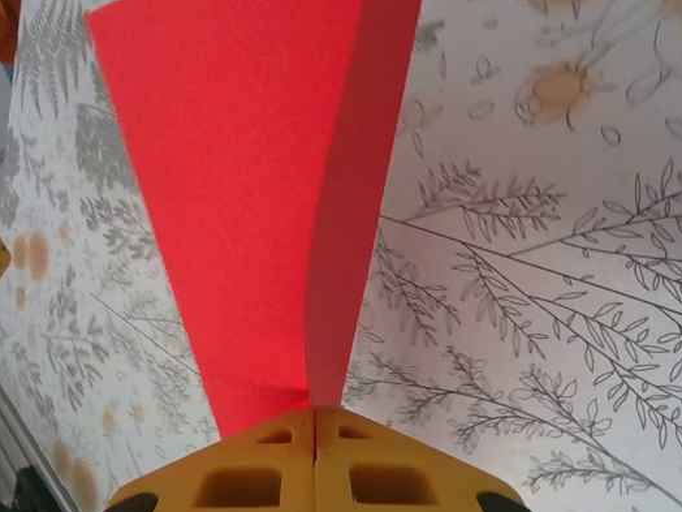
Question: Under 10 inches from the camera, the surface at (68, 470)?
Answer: no

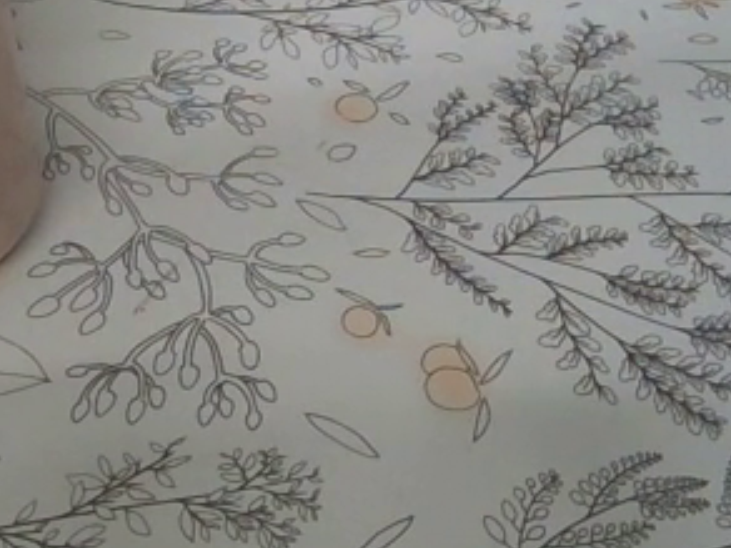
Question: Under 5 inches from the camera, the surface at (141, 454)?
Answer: no

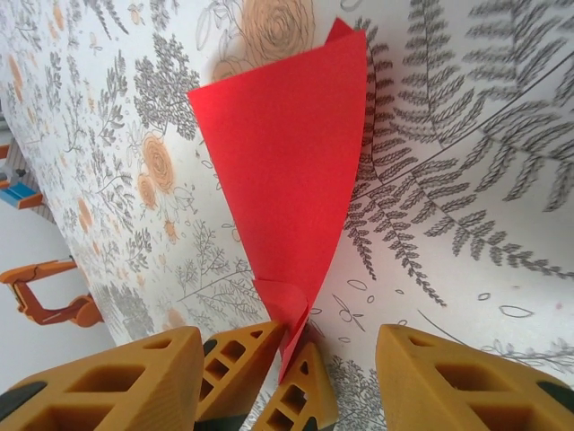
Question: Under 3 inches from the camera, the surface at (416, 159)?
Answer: no

